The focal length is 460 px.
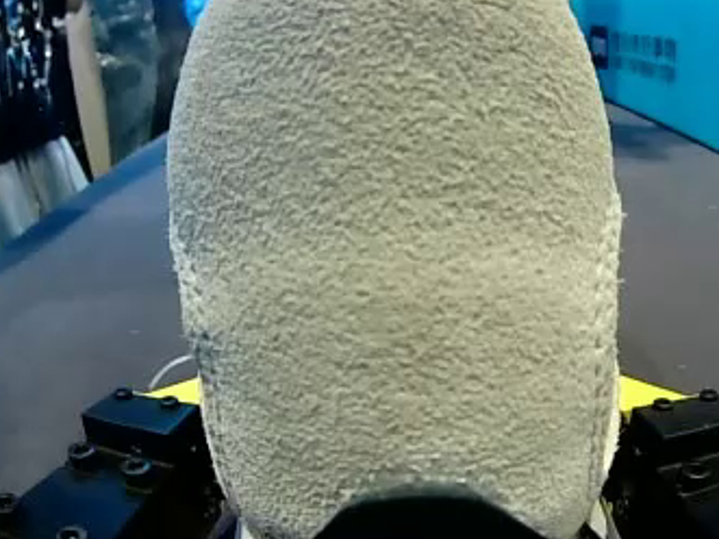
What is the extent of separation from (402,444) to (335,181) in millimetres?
32

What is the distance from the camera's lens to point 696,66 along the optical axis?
29.3 centimetres

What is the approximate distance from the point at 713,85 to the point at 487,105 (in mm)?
383

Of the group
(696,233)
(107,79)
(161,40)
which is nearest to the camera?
(696,233)

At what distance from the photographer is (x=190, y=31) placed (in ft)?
6.129

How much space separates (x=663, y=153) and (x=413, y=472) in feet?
1.219

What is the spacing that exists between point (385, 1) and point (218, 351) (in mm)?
49

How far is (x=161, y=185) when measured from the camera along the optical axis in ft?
1.344

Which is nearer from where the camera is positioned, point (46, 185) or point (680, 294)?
point (680, 294)

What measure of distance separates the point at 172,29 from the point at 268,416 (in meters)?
2.345

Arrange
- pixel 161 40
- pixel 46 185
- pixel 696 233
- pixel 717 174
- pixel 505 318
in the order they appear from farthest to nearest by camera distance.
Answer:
1. pixel 161 40
2. pixel 46 185
3. pixel 717 174
4. pixel 696 233
5. pixel 505 318

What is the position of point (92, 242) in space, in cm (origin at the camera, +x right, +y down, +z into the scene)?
(-20.7, -1.4, 31.1)

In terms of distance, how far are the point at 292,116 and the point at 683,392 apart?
0.481 ft

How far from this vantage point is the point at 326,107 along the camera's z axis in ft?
0.163

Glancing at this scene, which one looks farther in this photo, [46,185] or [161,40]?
[161,40]

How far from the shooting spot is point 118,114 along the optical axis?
2.149 meters

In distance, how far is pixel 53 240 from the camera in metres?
0.328

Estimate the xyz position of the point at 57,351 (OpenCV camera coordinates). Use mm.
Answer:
(-153, 46, 193)

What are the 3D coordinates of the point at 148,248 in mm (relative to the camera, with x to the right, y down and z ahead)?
(-141, -10, 284)

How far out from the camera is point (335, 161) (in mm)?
51

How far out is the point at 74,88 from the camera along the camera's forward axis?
7.015ft

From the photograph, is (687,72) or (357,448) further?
(687,72)

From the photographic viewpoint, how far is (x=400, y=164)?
0.164 ft
